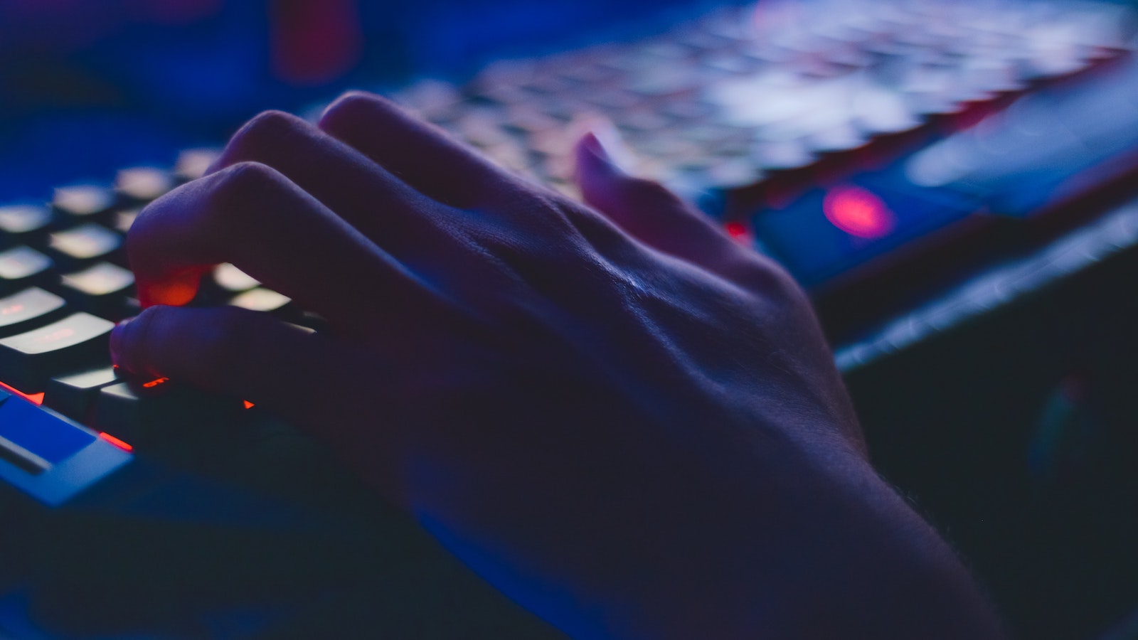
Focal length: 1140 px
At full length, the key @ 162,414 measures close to 0.023 m.
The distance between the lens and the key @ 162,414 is 0.179 m.
